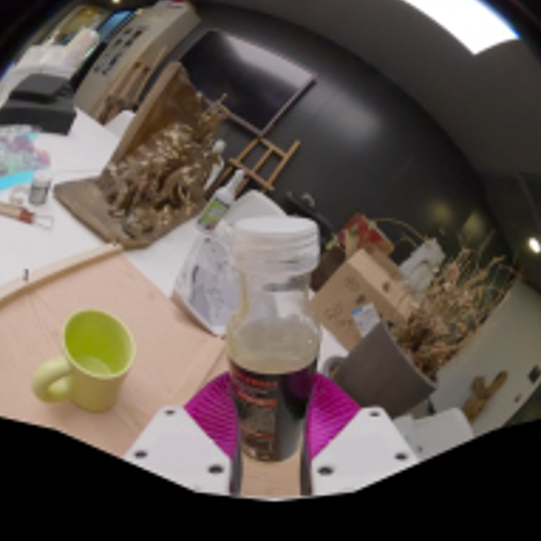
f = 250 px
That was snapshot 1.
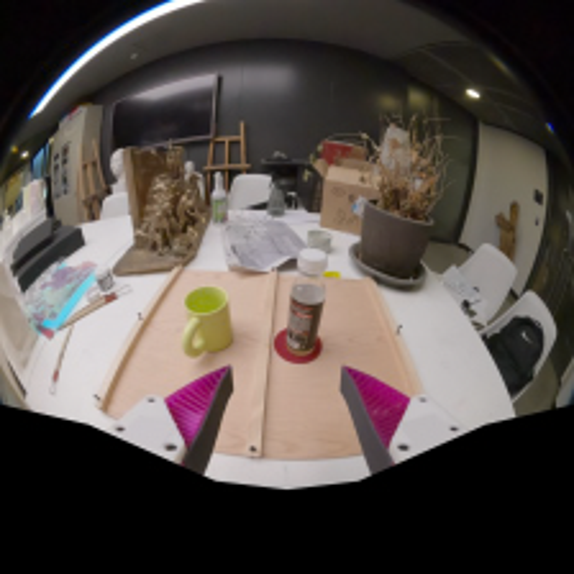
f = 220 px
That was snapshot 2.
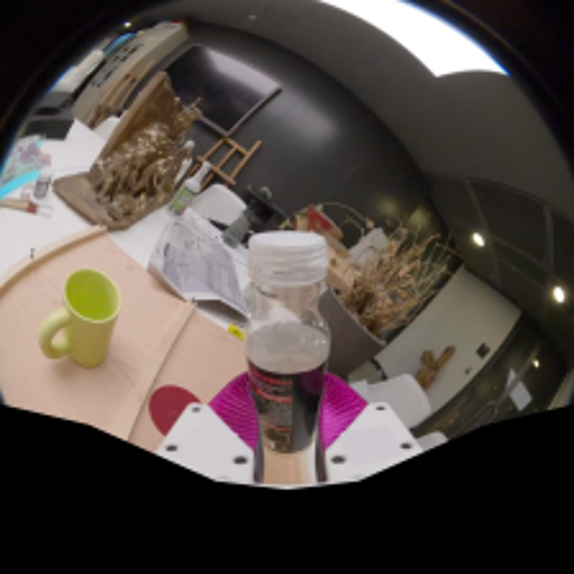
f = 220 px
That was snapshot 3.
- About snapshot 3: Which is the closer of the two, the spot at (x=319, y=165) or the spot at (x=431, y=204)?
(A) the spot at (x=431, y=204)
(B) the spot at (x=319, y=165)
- (B)
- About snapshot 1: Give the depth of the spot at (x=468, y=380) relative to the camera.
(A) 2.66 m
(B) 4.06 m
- (A)
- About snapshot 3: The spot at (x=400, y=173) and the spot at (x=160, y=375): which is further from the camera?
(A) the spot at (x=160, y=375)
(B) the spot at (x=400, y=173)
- (B)
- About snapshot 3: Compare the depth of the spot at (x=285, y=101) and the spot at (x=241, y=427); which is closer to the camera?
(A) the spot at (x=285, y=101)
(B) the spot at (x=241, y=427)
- (B)
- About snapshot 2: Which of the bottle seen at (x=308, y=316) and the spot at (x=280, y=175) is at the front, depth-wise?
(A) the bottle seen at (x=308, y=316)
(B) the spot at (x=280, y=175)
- (A)
